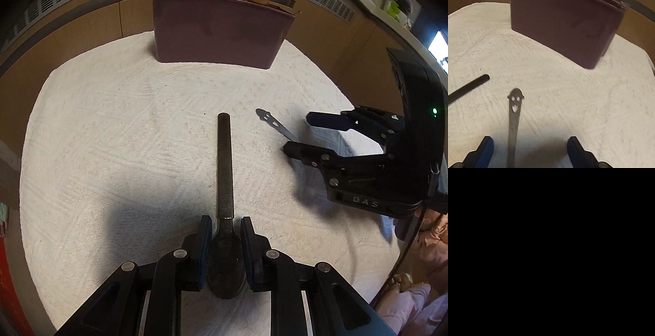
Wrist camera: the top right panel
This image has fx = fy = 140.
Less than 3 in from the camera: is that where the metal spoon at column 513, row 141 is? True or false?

false

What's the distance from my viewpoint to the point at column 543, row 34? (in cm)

The camera is 21.0 cm from the point at column 543, row 34.

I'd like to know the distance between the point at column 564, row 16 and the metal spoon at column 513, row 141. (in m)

roughly 0.164 m

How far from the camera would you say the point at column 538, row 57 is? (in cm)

Its depth is about 20.0 cm.

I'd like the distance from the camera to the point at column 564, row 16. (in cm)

Around 16.9 cm.

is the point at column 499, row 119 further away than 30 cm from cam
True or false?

false

